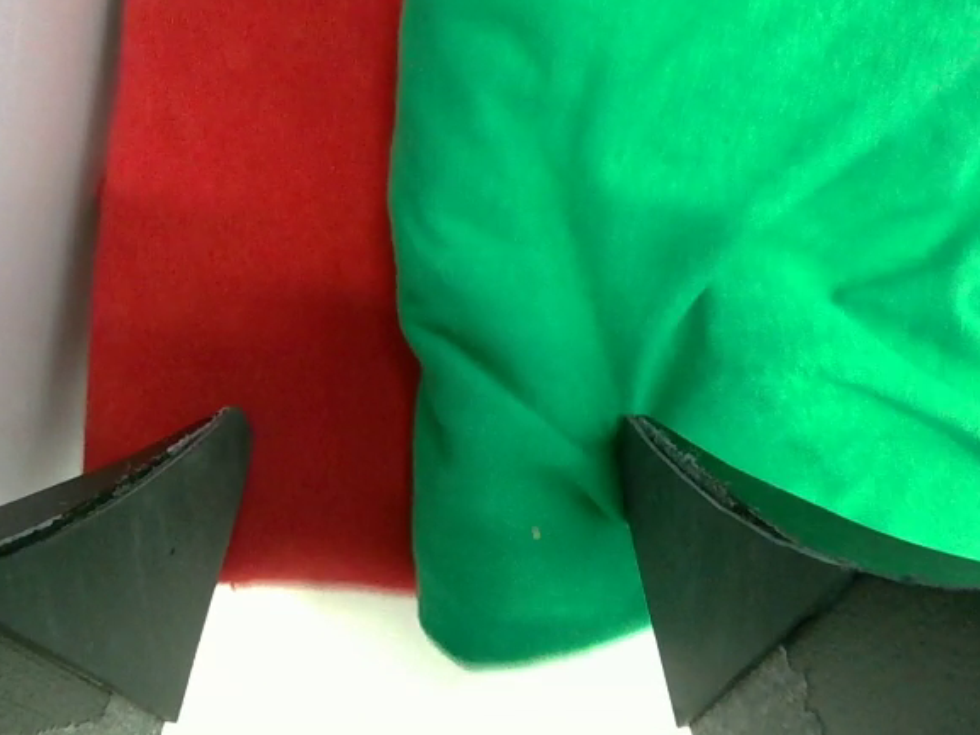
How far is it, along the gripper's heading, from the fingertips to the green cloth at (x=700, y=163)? About 5 centimetres along the axis.
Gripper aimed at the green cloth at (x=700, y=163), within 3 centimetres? No.
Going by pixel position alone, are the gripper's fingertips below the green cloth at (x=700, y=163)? Yes.
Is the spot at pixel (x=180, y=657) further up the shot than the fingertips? No.
